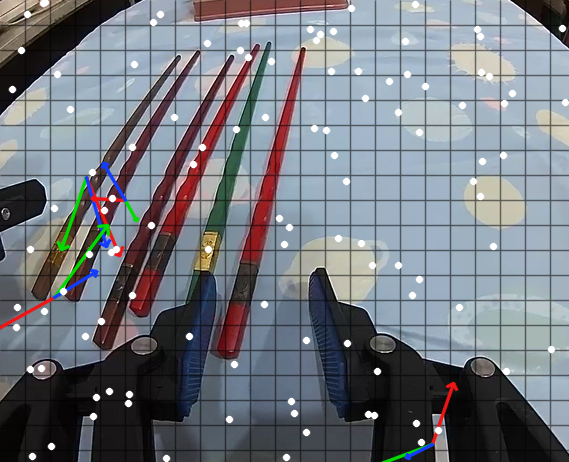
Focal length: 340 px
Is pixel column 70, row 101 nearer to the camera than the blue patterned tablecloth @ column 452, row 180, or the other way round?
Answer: blue patterned tablecloth @ column 452, row 180
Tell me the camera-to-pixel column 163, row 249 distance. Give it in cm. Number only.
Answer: 14.9
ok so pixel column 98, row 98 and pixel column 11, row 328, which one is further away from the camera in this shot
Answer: pixel column 98, row 98
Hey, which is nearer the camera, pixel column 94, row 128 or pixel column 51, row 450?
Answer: pixel column 51, row 450
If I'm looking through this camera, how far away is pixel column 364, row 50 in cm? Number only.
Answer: 24.7
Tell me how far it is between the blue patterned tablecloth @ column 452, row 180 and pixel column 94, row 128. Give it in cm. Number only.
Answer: 24.8
